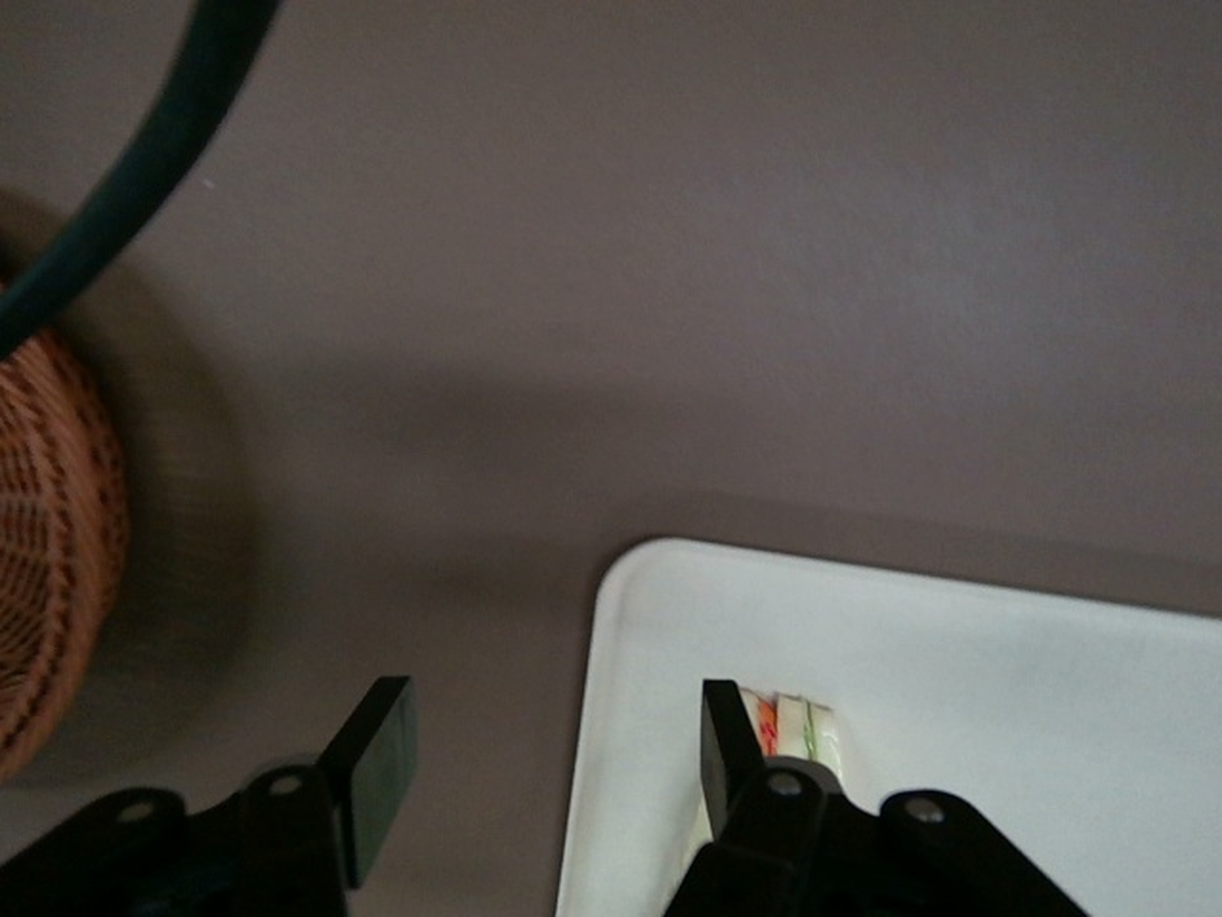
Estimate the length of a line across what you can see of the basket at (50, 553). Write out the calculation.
Real size ~ 15.3 cm
Opposite edges: (63, 342), (63, 713)
Apparent size = 713 - 342 = 371 px
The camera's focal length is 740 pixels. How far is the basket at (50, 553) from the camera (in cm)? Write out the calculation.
Depth = focal length * real size / apparent size = 740 * 15.3 / 371 = 30.5 cm
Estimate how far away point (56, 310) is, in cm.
19.5
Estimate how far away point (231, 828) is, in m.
0.11
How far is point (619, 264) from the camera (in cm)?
30.4
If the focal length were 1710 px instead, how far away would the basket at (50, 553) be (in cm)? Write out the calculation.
Depth = focal length * real size / apparent size = 1710 * 15.3 / 371 = 70.5 cm
